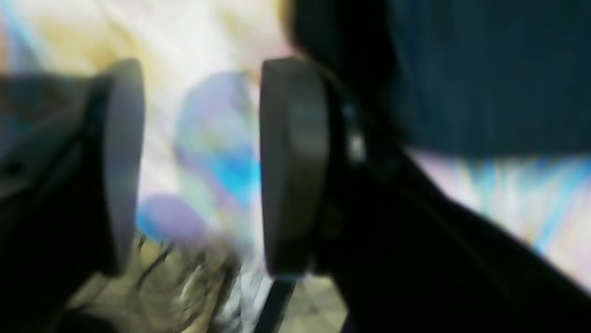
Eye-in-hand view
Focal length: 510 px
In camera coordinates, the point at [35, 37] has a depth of 4.7 inches.
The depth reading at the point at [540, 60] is 6.4 inches.
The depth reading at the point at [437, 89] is 6.1 inches.
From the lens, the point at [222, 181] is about 5.7 inches away.
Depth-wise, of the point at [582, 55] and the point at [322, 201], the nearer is the point at [322, 201].
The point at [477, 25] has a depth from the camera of 6.0 inches.
